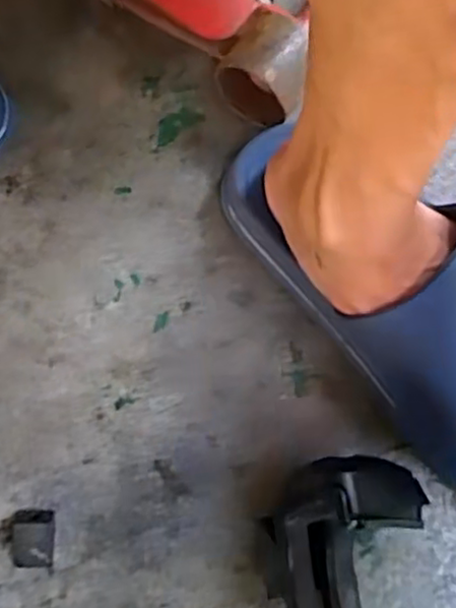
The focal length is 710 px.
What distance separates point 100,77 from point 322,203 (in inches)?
9.65

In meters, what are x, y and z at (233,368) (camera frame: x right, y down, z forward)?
(0.003, 0.040, 0.451)

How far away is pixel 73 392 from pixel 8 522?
0.083 meters

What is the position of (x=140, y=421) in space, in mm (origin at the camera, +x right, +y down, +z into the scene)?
(-54, 72, 440)

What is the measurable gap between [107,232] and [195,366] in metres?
0.112

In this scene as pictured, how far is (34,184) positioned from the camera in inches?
19.34

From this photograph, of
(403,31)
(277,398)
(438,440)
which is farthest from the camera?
(277,398)

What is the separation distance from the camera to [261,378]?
0.448 m

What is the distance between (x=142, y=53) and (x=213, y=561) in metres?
0.357

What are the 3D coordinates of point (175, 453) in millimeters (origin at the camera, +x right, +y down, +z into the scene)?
(-32, 90, 434)

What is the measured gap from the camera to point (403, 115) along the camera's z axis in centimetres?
28.9

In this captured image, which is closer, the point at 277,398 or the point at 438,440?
the point at 438,440

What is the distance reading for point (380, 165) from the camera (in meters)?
0.320

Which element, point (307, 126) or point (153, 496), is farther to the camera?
point (153, 496)

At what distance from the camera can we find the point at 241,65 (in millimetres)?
455

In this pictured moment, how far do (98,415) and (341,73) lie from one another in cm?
26.2

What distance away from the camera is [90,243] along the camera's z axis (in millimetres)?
475

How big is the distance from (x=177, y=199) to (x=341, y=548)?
0.797 feet

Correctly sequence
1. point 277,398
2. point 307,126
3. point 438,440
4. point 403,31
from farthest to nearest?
point 277,398
point 438,440
point 307,126
point 403,31

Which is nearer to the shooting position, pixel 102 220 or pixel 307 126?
pixel 307 126

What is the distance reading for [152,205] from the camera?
1.591ft

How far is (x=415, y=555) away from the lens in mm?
412

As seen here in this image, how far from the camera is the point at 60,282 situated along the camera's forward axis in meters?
0.468
